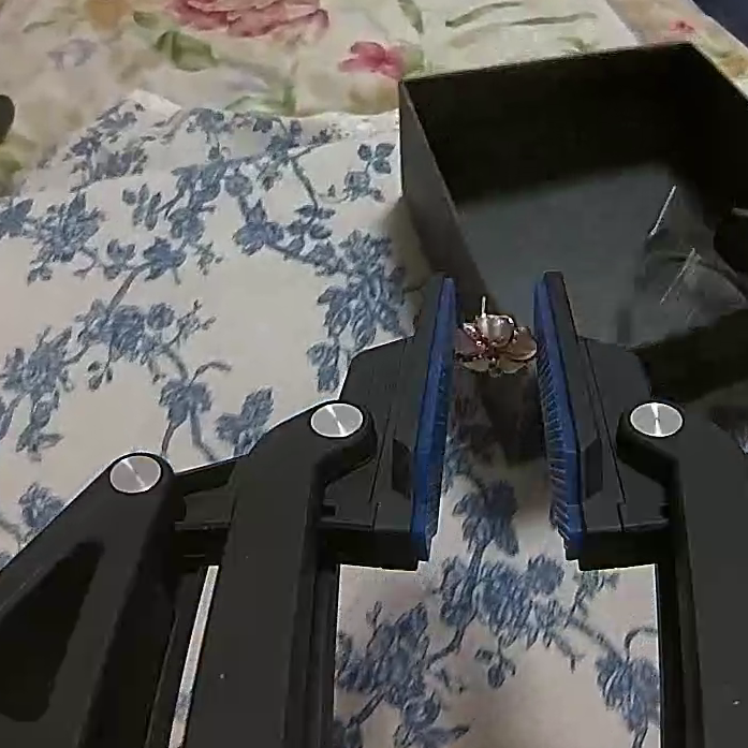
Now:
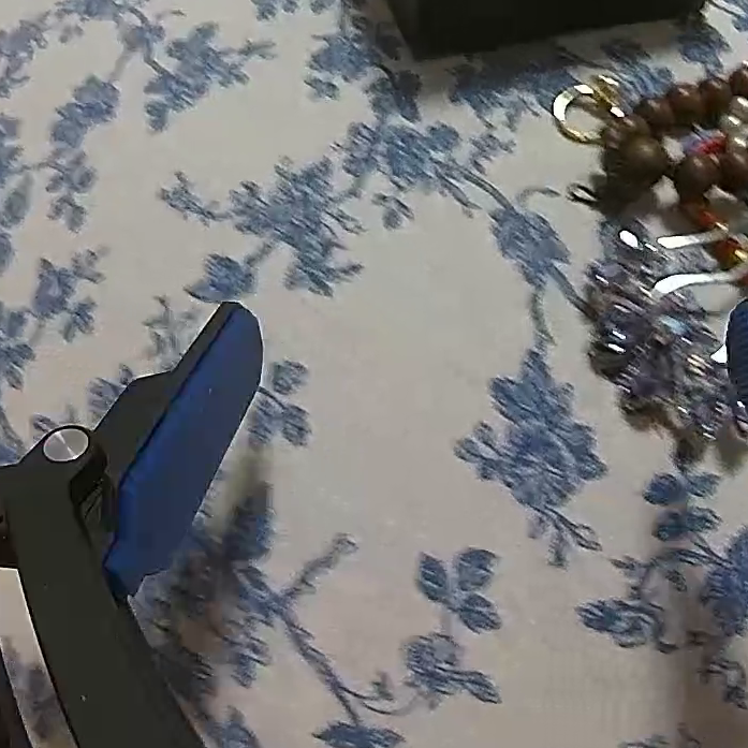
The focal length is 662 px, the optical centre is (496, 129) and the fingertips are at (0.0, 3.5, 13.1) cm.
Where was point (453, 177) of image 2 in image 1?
[557, 625]
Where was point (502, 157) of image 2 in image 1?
[605, 591]
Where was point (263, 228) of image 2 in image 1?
[364, 686]
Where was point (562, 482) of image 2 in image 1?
out of view
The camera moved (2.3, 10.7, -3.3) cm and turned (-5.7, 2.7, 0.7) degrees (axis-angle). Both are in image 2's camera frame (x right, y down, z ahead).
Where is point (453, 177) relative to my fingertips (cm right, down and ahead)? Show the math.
Same point in image 1: (557, 625)
Lens distortion: too large to triangulate
Depth by eye ≈ 19.1 cm
Right of the camera = (x - centre x) × depth / focal length = (453 - 496) × 19.1 / 662 = -1.2 cm
Down from the camera = (y - centre y) × depth / focal length = (177 - 129) × 19.1 / 662 = 1.4 cm
From the fingertips = (right, down, depth) - fingertips = (-1.2, 1.4, 19.1) - (0.0, 3.5, 13.1) = (-1.2, -2.1, 6.0) cm
Between the fingers? no
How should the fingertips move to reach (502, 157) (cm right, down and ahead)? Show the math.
Same point in image 1: (605, 591)
Lens distortion: too large to triangulate
Depth by eye ≈ 19.9 cm
Right of the camera = (x - centre x) × depth / focal length = (502 - 496) × 19.9 / 662 = 0.2 cm
Down from the camera = (y - centre y) × depth / focal length = (157 - 129) × 19.9 / 662 = 0.8 cm
From the fingertips = (right, down, depth) - fingertips = (0.2, 0.8, 19.9) - (0.0, 3.5, 13.1) = (0.2, -2.7, 6.8) cm
Between the fingers? no
